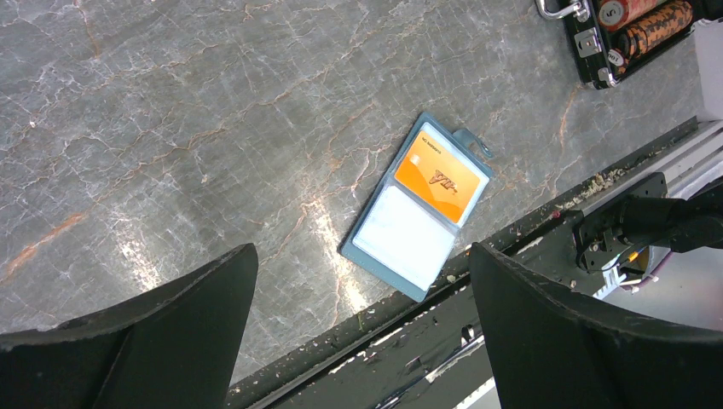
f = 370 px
The orange credit card at (436, 177): less than 89 centimeters from camera?
=> Yes
distance camera the black rail at (409, 341)
(Unit: centimeters) A rough figure will do.
=> 36 centimeters
Not the pixel distance, the real one: how far is the black rail at (409, 341) from the orange credit card at (436, 177) in centimeters? A rough figure will do.
=> 16 centimeters
What's the camera's distance to the surface at (425, 159) in centimeters? A rough figure will do.
=> 35 centimeters
Does the surface at (225, 129) lie farther from the camera than the surface at (594, 91)?
=> No
Need to know if the surface at (132, 184) is further from the camera than the surface at (502, 221).
=> No
At what distance from the camera does the surface at (187, 188) appear in centimeters? A rough figure will do.
=> 27 centimeters
